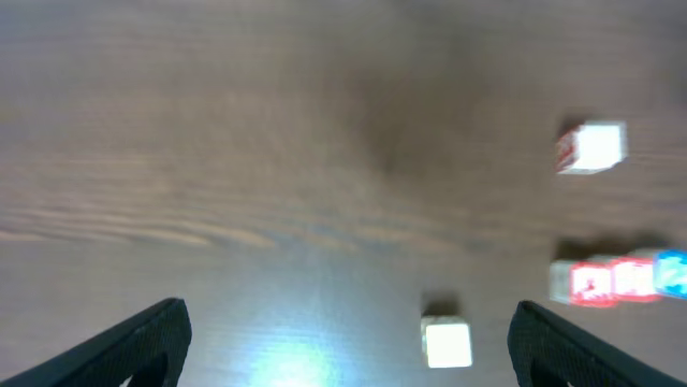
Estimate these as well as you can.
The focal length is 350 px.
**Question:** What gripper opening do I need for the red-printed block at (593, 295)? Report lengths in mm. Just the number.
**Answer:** 31

